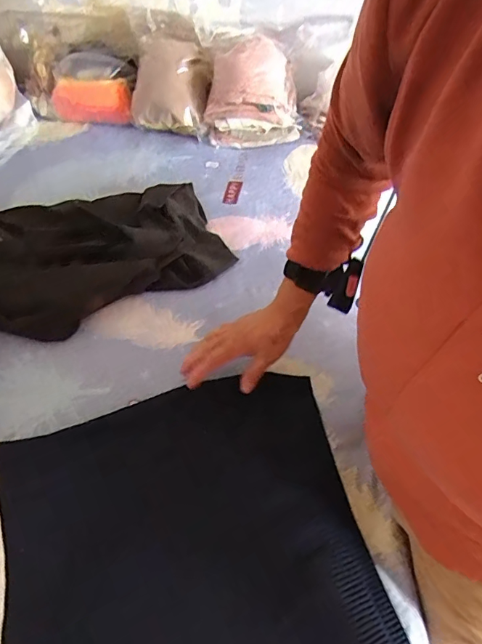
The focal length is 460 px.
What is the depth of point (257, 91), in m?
0.90
